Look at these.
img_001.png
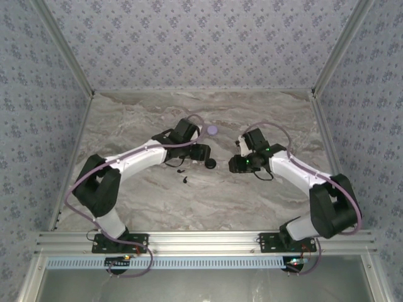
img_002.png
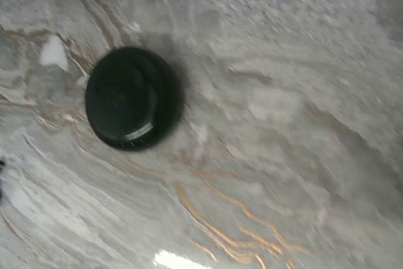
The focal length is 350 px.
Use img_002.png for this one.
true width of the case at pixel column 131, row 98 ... 5 cm
